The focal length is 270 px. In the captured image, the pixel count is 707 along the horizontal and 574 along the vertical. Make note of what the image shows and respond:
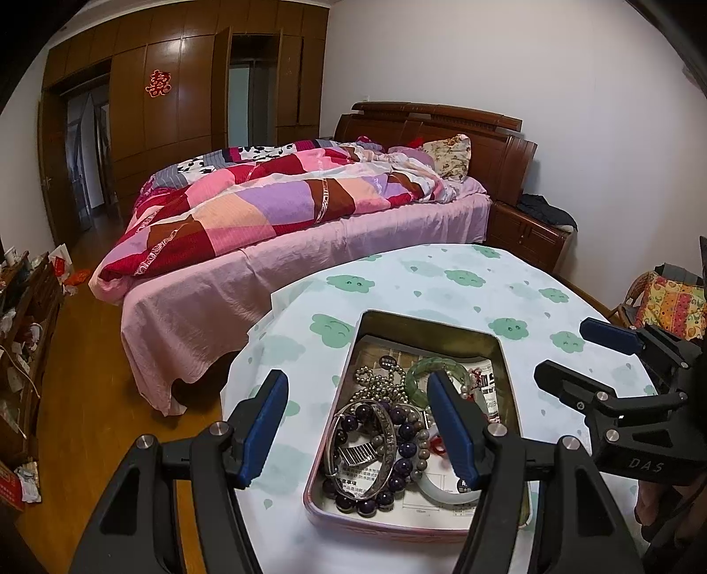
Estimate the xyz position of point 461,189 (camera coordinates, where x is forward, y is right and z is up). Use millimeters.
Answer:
(1449, 636, 694)

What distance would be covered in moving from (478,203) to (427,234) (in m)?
0.537

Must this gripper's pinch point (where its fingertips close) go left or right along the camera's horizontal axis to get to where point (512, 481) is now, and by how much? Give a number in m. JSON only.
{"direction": "right", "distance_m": 0.040}

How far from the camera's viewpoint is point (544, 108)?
1124 mm

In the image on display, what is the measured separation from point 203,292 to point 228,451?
71.3cm

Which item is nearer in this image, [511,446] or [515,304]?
[511,446]

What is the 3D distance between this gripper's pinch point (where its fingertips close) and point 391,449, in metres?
0.085

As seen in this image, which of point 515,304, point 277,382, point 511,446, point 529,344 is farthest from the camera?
point 515,304

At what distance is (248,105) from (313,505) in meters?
4.198

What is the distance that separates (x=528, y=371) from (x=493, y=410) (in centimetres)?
9.6

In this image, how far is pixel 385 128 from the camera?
2.038m

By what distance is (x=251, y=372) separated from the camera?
269 millimetres

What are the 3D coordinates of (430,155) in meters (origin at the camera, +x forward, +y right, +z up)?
(1.592, 0.497, 1.003)

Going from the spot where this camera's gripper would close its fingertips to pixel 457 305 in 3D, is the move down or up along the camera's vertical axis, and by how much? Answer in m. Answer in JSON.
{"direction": "up", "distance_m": 0.033}

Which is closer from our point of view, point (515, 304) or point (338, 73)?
point (515, 304)

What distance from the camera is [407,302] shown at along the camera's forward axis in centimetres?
35.7

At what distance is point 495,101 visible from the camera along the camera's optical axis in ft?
4.493

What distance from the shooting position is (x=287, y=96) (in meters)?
2.430

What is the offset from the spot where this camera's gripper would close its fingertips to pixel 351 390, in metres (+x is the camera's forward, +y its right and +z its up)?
(0.107, -0.004, -0.044)

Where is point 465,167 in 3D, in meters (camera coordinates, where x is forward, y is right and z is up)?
(1.481, 0.694, 0.873)

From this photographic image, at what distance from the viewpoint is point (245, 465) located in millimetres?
63

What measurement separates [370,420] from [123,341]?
73.3 centimetres

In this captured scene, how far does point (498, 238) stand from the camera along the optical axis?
1506mm

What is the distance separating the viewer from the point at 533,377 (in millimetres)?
263

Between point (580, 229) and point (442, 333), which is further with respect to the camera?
point (580, 229)

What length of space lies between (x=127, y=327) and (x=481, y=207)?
68.64 inches

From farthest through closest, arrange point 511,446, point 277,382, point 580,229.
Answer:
1. point 580,229
2. point 277,382
3. point 511,446
